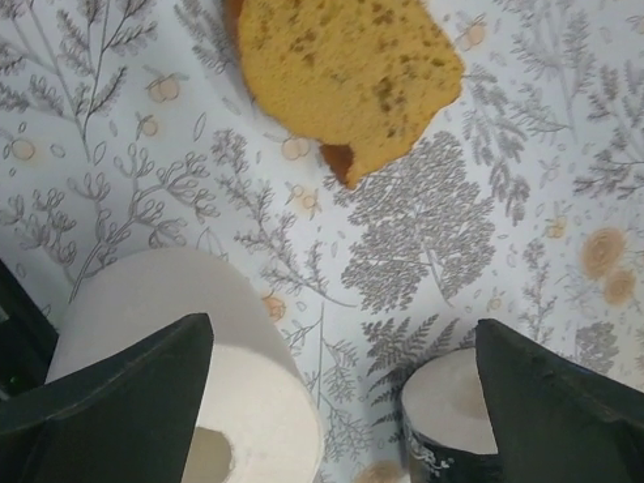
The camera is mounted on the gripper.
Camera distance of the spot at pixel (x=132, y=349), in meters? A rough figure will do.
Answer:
0.11m
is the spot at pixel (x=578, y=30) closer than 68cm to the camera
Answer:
yes
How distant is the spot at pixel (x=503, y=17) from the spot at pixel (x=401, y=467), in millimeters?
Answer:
310mm
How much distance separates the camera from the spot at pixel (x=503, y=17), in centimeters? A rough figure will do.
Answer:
28cm
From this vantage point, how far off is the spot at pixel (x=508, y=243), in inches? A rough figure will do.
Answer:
13in
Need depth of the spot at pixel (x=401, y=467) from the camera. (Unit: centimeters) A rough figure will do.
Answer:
37cm
